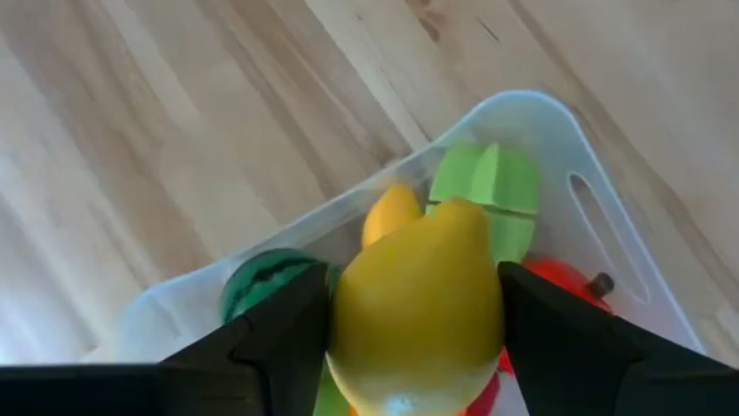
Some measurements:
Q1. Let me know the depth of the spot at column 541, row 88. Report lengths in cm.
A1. About 22.9cm.

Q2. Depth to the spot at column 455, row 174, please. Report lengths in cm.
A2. About 19.9cm.

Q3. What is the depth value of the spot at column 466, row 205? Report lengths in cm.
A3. About 10.2cm.

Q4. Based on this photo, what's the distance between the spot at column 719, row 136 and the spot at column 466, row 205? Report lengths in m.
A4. About 0.205m.

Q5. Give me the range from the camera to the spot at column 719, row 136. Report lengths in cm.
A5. About 21.6cm.

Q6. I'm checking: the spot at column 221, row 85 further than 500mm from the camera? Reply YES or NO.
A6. NO.

